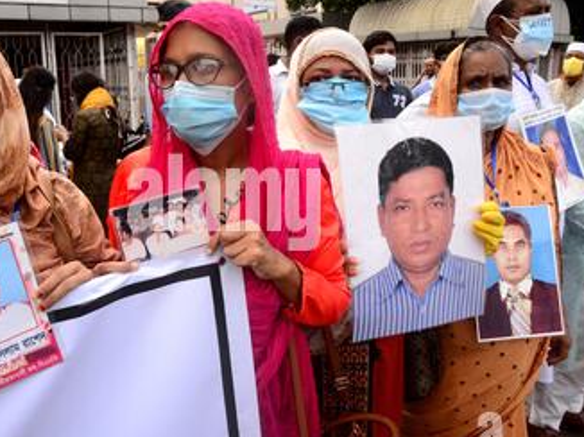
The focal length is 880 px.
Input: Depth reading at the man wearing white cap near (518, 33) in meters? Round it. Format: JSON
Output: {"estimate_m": 2.6}
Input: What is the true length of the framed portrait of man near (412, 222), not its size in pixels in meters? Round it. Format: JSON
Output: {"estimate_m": 0.4}
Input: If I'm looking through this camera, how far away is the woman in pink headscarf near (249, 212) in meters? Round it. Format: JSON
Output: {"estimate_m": 1.5}
